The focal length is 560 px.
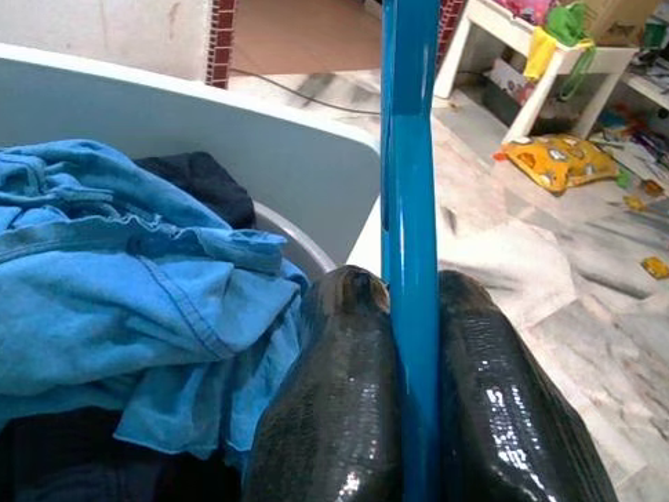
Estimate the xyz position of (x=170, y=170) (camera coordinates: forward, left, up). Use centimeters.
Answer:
(46.4, 13.3, 6.5)

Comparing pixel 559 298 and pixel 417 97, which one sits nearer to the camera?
pixel 417 97

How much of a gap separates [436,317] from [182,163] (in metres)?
0.422

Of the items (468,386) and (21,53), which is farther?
(21,53)

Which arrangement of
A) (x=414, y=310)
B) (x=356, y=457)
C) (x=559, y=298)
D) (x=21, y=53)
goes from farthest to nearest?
(x=559, y=298), (x=21, y=53), (x=414, y=310), (x=356, y=457)

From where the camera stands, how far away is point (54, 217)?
1.002 feet

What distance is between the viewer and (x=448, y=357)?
71mm

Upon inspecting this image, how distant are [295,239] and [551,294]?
1.112m

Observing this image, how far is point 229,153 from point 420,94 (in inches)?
16.65

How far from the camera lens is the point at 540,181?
69.69 inches

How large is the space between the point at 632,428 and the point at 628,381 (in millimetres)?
131

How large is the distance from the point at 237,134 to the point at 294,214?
9.0 cm

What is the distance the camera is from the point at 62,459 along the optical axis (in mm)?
253

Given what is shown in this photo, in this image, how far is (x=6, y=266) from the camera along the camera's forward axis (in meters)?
0.274

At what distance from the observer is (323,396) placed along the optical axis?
0.062 m

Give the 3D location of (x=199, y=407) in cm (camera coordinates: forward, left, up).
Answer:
(27.6, 6.6, -7.7)

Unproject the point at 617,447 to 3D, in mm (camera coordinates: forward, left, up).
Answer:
(1097, -572, -398)

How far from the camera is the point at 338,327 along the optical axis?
72 mm

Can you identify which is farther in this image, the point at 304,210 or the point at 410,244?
the point at 304,210

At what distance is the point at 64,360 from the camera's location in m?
0.250

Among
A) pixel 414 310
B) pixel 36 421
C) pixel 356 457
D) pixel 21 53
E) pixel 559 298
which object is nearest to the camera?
pixel 356 457

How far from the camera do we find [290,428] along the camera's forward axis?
6.1 centimetres

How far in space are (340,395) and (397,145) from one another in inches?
1.91
